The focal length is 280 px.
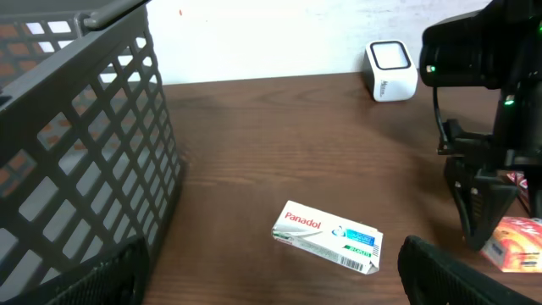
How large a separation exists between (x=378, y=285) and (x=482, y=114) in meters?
0.415

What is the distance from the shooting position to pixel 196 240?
36.6 centimetres

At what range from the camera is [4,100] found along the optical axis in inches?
5.03

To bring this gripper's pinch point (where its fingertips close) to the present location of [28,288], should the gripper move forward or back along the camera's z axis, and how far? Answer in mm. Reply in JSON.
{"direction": "forward", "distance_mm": 59}

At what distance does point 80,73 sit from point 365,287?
0.337m

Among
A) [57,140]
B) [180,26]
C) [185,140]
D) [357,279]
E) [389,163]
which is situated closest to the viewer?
[57,140]

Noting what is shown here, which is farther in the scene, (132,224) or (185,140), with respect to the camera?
(185,140)

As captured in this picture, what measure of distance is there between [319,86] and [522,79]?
1.395ft

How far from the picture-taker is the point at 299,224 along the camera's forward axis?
347 millimetres

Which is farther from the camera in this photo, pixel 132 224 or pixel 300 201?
pixel 300 201

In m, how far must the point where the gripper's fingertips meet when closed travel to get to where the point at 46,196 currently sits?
0.163

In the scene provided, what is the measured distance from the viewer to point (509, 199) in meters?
0.231

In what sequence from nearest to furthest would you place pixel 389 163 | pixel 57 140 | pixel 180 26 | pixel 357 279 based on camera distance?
pixel 57 140 < pixel 357 279 < pixel 389 163 < pixel 180 26

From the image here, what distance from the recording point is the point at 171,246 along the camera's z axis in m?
0.361

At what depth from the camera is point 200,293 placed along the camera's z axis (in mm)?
317

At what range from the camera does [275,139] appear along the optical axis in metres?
0.506

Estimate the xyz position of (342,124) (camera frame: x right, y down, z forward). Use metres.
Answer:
(0.133, -0.055, 0.527)

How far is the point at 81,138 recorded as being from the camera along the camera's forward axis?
193 mm

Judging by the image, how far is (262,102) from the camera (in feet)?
1.949

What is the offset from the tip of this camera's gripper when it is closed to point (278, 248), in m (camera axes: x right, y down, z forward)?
(0.007, 0.089, 0.257)

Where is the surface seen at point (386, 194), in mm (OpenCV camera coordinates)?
(167, 61, 404)

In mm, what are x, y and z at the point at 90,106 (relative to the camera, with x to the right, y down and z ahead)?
(-133, -34, 198)

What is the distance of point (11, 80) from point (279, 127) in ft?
1.315

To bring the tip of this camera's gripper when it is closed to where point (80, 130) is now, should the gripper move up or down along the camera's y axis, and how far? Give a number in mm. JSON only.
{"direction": "up", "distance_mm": 49}

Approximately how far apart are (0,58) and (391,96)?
0.626 meters

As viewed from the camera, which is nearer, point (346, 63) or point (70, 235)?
point (70, 235)

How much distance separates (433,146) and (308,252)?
0.295m
